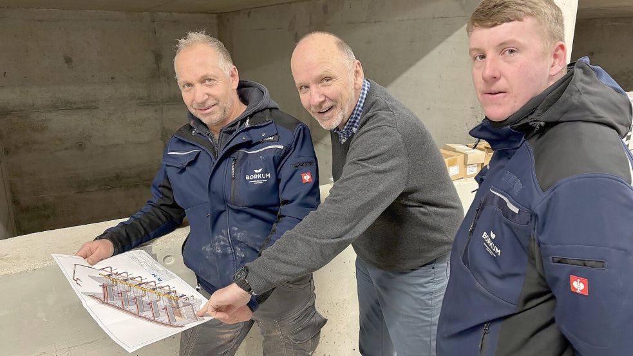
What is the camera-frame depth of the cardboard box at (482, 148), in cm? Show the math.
Edges: (470, 143), (487, 164)
Physical size across the view ≈ 17.3 cm
Size in the image = √((487 - 470)² + (164 - 143)²) = 27 px
Focal length ≈ 430 px
Depth = focal length × physical size / size in the image = 430 × 17.3 / 27 = 275.5 cm
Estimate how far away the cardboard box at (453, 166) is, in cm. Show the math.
Edges: (443, 149), (455, 180)
Physical size across the view ≈ 19.8 cm
Size in the image = √((455 - 443)² + (180 - 149)²) = 33 px
Depth = focal length × physical size / size in the image = 430 × 19.8 / 33 = 258.0 cm
